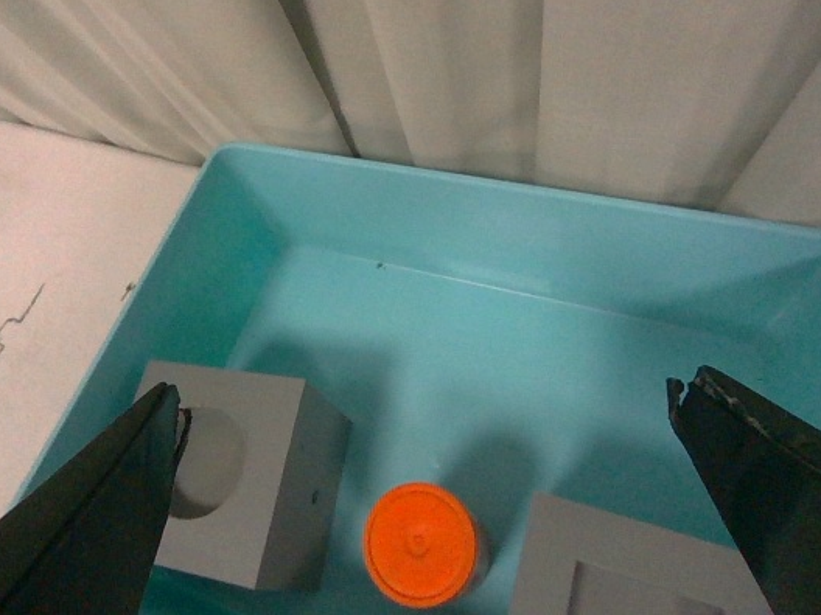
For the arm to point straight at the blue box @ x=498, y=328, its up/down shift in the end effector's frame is 0.152 meters down.
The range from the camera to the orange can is 0.242 meters.
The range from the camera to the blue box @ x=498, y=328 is 0.362 meters.
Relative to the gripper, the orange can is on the right.
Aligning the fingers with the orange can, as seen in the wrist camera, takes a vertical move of 0.154 meters down.
